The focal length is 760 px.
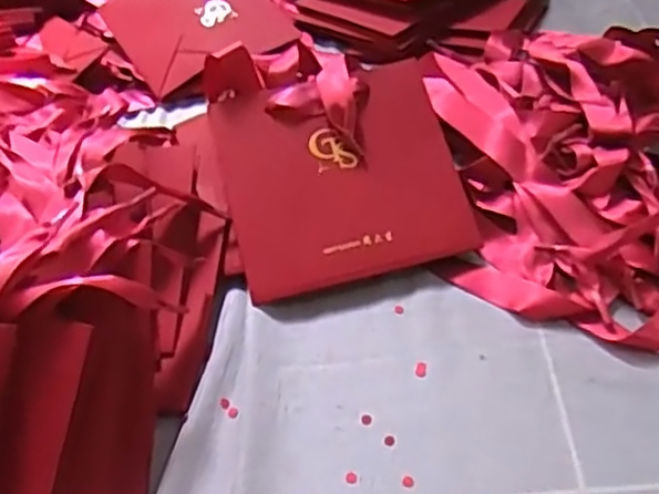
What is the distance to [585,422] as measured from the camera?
1.203 ft

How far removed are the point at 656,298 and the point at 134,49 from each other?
49.3 cm

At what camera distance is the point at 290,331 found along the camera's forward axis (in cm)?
42.7

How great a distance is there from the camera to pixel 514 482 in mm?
347

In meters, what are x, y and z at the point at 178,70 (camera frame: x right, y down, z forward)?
(-0.130, -0.153, 0.658)

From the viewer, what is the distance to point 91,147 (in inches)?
18.21

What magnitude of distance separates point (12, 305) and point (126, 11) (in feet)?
1.48

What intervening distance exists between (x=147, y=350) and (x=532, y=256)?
0.23 meters

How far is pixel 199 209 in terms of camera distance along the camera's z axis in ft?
1.54

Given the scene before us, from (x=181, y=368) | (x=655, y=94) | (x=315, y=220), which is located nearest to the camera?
(x=181, y=368)

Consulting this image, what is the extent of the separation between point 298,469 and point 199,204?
182mm

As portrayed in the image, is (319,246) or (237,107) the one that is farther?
(237,107)

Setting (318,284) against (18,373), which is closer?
(18,373)

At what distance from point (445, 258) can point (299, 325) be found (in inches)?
3.87

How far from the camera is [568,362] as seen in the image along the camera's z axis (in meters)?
0.39

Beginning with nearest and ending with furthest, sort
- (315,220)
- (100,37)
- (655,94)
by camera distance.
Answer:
(315,220) < (655,94) < (100,37)

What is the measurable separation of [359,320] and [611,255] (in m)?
0.15

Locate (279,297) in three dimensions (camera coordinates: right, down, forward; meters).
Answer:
(-0.029, 0.029, 0.438)

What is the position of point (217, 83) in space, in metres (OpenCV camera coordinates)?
(-0.073, -0.107, 0.497)

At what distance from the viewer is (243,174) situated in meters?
0.48

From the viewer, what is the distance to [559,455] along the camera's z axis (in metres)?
0.35

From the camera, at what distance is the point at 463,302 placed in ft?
1.42

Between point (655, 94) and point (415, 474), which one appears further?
point (655, 94)
